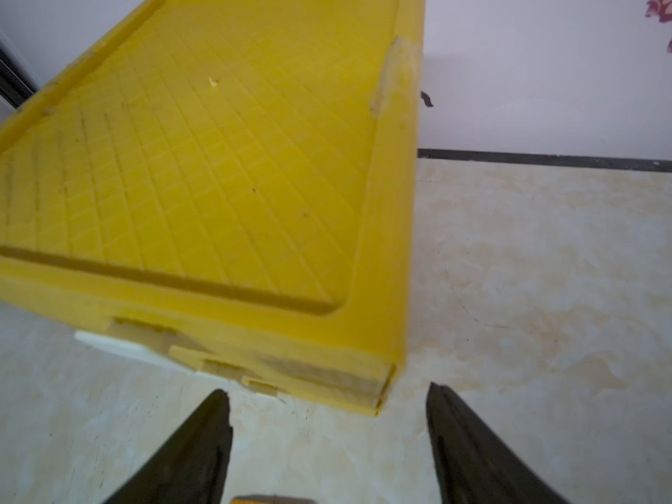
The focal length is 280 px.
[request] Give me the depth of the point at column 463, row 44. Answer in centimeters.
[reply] ~33.2 centimeters
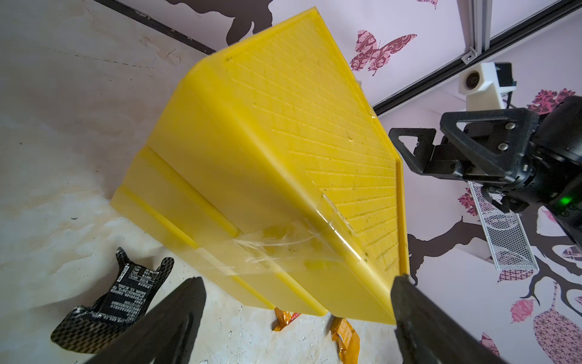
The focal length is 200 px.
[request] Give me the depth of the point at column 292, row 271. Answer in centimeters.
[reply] ~15.8 centimeters
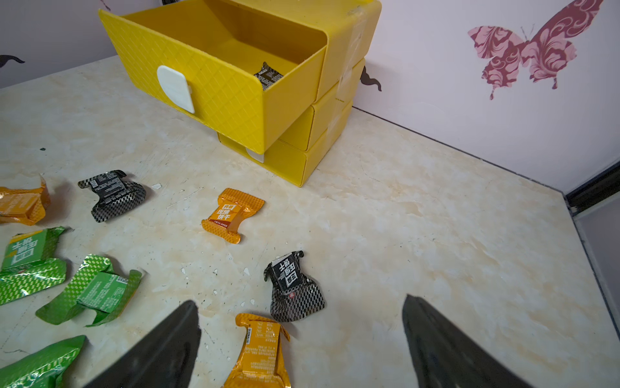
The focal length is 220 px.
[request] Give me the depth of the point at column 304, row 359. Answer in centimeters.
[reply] ~23.7 centimeters
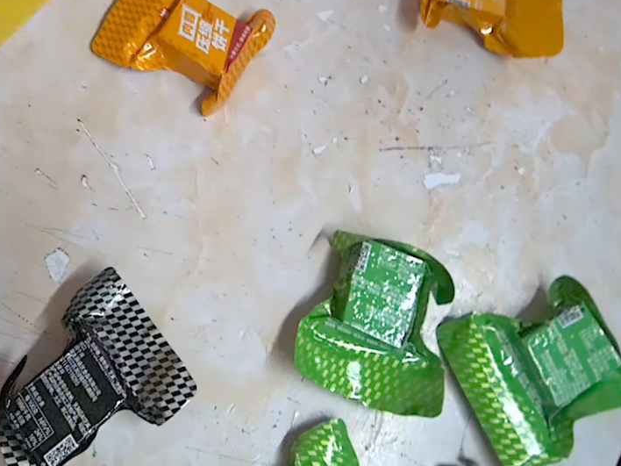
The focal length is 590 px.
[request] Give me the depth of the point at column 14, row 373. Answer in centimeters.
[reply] ~22.7 centimeters
